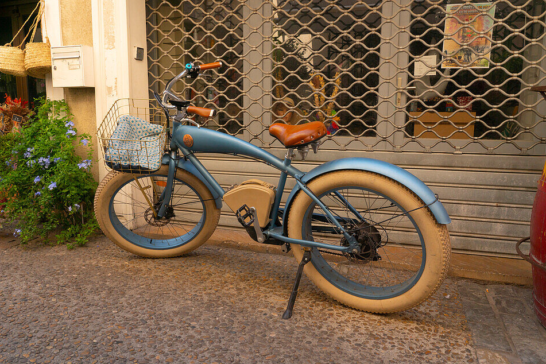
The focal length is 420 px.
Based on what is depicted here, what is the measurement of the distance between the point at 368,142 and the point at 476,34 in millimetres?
1227

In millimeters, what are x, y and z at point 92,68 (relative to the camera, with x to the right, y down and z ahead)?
(-1743, -1096, 4019)

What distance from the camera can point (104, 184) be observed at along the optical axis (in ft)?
11.1

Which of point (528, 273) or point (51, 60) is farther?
point (51, 60)

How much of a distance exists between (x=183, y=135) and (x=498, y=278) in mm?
2577

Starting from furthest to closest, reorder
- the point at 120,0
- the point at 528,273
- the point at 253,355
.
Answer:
the point at 120,0 > the point at 528,273 > the point at 253,355

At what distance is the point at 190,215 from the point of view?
14.1ft

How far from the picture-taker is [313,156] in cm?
398

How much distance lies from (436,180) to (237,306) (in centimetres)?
202

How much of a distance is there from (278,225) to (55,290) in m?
1.61

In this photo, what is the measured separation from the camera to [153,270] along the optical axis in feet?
10.7

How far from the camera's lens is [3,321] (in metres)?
2.46

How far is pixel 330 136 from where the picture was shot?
12.7ft

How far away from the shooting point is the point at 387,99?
3680 millimetres

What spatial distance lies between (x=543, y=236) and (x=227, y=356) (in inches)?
72.7

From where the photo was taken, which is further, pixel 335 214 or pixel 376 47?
pixel 376 47

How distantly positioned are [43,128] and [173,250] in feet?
5.66

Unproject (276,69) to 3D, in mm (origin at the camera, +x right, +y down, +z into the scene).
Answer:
(32, -1096, 4120)

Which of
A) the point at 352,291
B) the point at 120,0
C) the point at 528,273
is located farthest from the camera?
the point at 120,0

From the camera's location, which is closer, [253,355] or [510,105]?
[253,355]

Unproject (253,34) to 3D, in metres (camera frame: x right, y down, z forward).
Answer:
(-0.19, -1.43, 4.08)

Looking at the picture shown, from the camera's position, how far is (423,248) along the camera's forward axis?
245cm

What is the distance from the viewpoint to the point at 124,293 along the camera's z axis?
9.35ft
